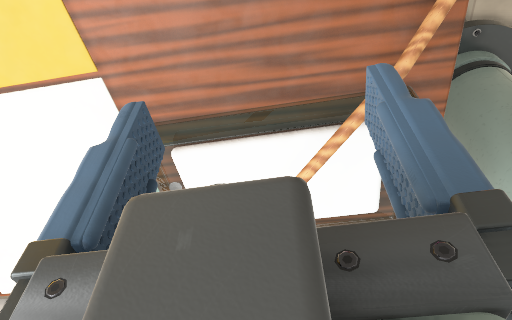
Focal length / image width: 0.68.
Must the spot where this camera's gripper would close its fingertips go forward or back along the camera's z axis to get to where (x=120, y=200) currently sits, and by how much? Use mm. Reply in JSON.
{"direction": "back", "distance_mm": 36}

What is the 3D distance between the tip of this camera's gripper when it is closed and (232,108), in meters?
0.411

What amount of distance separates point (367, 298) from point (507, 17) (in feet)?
4.905

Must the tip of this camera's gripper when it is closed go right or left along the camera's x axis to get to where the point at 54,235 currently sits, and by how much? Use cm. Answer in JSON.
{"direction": "left", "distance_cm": 5.7}

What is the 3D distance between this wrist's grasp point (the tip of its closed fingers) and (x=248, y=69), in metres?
0.377

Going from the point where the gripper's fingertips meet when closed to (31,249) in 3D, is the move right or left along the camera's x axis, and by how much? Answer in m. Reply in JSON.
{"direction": "left", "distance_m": 0.061}

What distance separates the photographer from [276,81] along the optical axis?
529 mm

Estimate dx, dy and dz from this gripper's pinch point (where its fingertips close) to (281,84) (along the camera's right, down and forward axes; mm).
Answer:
(38, -93, 376)

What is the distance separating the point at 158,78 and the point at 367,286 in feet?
1.684

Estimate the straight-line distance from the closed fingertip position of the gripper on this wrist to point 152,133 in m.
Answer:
0.048

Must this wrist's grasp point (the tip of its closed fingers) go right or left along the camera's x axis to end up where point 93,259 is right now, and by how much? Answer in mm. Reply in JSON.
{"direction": "left", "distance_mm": 37}

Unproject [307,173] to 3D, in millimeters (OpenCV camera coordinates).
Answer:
(75, 20, 512)

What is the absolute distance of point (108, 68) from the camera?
1.692ft

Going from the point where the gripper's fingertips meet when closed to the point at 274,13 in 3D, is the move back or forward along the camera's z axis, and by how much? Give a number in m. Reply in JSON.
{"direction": "forward", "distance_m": 0.307}

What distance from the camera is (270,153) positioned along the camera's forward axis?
0.587 meters

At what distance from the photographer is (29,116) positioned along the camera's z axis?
0.568 meters

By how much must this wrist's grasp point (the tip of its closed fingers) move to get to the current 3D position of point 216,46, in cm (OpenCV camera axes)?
(-5.6, -13.8, 33.7)

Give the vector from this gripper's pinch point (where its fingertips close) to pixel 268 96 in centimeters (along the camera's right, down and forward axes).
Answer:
(1.9, -7.7, 39.0)

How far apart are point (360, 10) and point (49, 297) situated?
48.4cm

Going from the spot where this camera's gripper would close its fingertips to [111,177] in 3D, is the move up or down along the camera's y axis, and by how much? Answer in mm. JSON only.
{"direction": "down", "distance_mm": 28}
